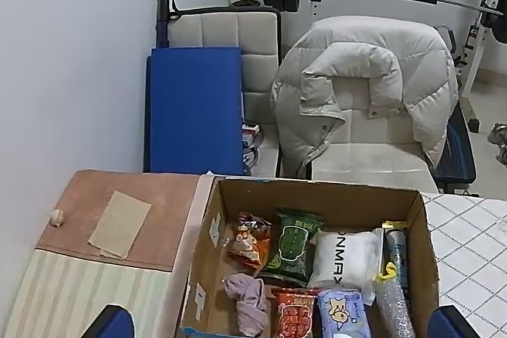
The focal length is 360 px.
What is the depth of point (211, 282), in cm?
52.9
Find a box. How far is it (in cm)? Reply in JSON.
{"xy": [349, 208], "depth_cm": 56.8}
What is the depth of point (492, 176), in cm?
157.7
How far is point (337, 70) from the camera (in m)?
0.920
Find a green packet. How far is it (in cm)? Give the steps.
Pixel: (287, 263)
Opposite edges: (283, 281), (301, 211)
Span in pixels = √((301 − 283)² + (281 − 211)²) = 72 px
Physical span ≈ 11.3 cm
Distance from the camera = focal length × physical span ÷ span in pixels = 360 × 11.3 ÷ 72 = 56.5 cm
